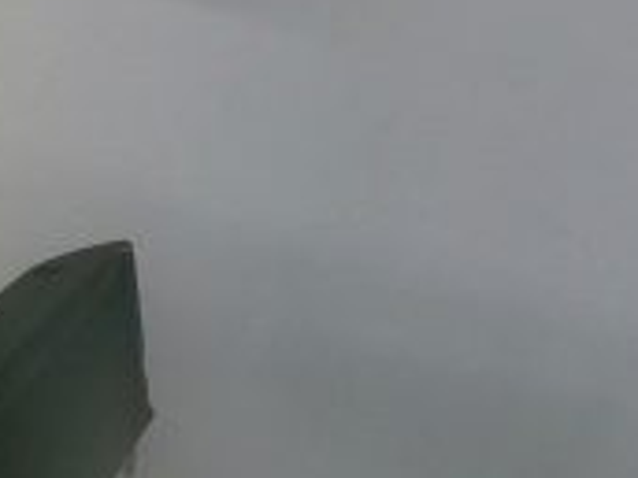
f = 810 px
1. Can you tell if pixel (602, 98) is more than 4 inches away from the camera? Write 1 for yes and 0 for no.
1
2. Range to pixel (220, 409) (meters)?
0.287
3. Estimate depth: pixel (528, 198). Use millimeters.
276
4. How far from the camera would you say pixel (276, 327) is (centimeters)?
28.3
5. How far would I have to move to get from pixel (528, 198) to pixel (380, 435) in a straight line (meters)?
0.099
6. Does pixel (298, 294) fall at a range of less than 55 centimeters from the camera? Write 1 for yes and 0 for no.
1
